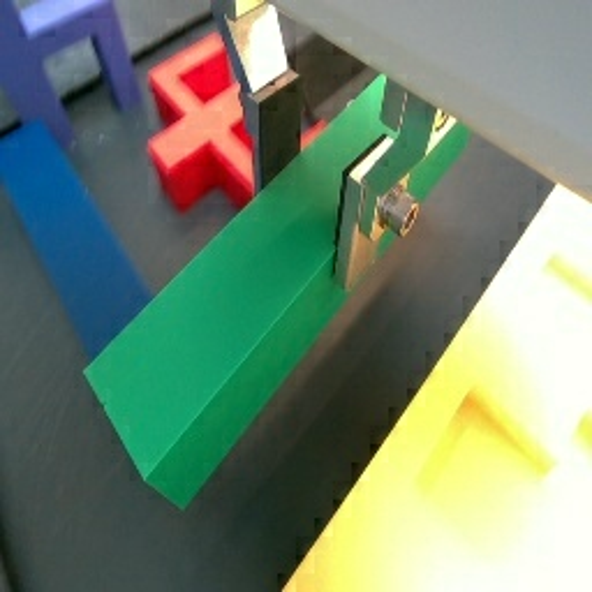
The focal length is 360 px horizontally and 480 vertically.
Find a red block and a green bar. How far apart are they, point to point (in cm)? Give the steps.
Red block: pixel (206, 144), depth ~ 25.0 cm
Green bar: pixel (200, 361), depth ~ 11.1 cm
Difference across the image ~ 9.9 cm
Depth difference = 25.0 - 11.1 = 13.9 cm
Distance = sqrt(difference across the image**2 + depth difference**2) = sqrt(9.9**2 + 13.9**2) = 17.1 cm
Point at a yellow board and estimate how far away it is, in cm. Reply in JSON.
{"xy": [484, 484], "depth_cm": 13.1}
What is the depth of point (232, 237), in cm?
13.2
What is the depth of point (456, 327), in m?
0.213
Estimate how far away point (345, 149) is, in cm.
15.1
